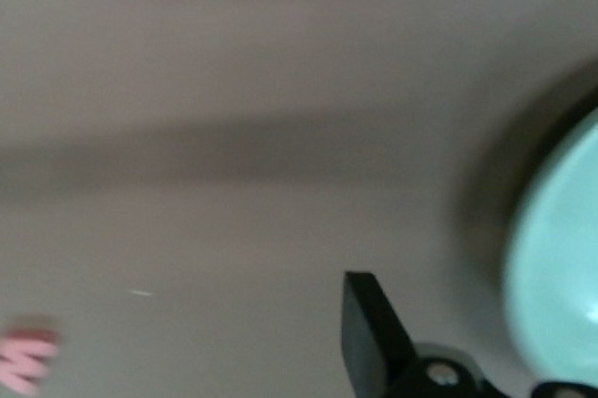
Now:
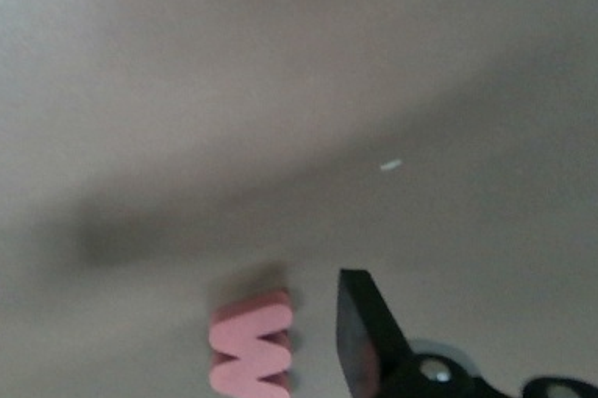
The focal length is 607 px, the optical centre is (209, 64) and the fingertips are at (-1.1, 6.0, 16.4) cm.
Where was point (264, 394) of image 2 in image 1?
[20, 385]
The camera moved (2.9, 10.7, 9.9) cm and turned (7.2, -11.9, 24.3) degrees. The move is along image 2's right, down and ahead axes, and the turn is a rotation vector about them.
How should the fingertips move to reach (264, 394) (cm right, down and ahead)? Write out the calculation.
Match in image 1: (20, 385)
Lens distortion: small
Without the rotation = (20, 385) rotated by (-7.2, 11.9, -24.3) degrees = (311, 508)
Parallax in y = 508 - 394 = 114 px
Pixels from centre = 508 - 64 = 444 px
Depth = (focal length · move down - pixels from centre · move ahead) / parallax = (607 · 10.7 - 444 · 9.9) / 114 = (6494.9 - 4395.6) / 114 = 2099.3 / 114 = 18.4 cm
Right of the camera = (x - centre x) · depth / focal length = (264 - 209) · 18.4 / 607 = 1.7 cm
Down from the camera = (y - centre y) · depth / focal length = (394 - 64) · 18.4 / 607 = 10.0 cm
From the fingertips = (right, down, depth) - fingertips = (1.7, 10.0, 18.4) - (-1.1, 6.0, 16.4) = (2.8, 4.0, 2.0) cm
If I closed now, would that point be between the fingertips? no
